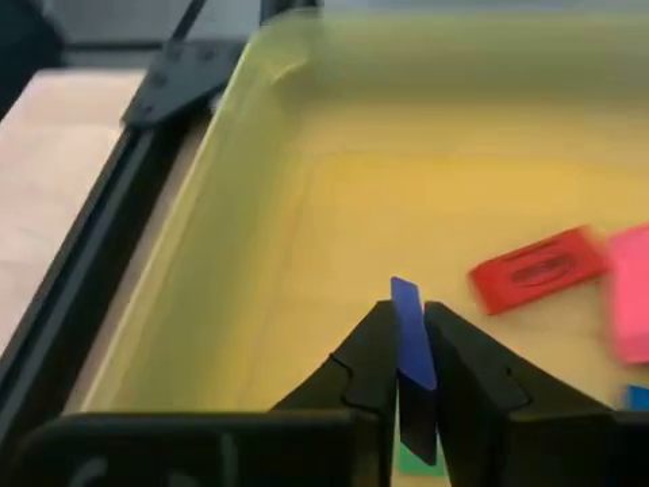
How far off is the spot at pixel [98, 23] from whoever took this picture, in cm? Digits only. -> 199.2
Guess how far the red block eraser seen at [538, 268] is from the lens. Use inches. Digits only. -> 6.5
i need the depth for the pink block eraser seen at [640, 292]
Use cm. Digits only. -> 14.9
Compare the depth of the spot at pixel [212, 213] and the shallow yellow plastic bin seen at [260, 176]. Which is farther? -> shallow yellow plastic bin seen at [260, 176]
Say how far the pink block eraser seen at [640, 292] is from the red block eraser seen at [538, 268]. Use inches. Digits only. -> 1.4
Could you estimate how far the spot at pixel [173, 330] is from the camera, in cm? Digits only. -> 15.5
